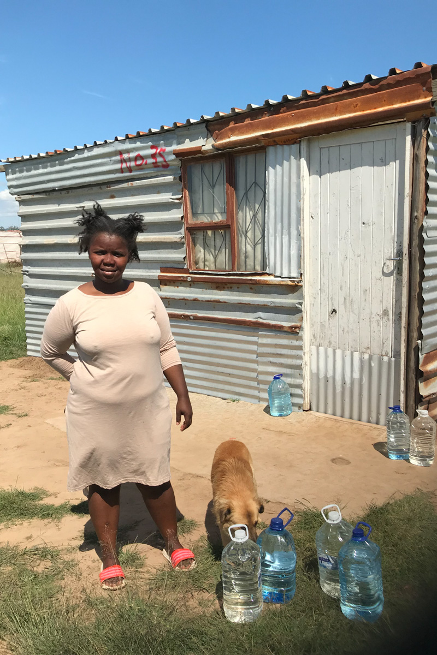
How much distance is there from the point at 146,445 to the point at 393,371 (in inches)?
126

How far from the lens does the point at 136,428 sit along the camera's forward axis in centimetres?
309

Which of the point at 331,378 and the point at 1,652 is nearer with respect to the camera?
the point at 1,652

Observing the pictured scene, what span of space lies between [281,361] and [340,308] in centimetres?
101

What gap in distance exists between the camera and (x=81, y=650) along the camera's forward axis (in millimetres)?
2492

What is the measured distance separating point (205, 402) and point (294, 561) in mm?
4162

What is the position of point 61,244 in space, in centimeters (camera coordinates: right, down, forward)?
(-267, -141, 918)

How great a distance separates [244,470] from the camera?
3.45 m

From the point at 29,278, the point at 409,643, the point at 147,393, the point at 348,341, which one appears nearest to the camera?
the point at 409,643

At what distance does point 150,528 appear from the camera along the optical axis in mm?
3854

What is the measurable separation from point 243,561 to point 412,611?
858 millimetres

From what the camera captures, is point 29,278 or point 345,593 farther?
point 29,278

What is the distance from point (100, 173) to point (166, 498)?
6.04m

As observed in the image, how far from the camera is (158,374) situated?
3.15m

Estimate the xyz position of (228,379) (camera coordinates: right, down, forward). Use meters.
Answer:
(0.13, 0.68, 7.04)

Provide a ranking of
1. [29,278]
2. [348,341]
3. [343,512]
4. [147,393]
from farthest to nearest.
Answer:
1. [29,278]
2. [348,341]
3. [343,512]
4. [147,393]

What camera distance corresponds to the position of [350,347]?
5801mm

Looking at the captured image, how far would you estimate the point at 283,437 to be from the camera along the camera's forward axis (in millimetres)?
5609

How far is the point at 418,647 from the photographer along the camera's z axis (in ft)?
7.96

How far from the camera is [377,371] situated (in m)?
5.58

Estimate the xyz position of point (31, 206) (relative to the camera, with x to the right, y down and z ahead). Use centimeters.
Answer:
(-337, -219, 968)

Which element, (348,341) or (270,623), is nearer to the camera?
(270,623)

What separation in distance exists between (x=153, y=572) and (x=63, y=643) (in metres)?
0.78
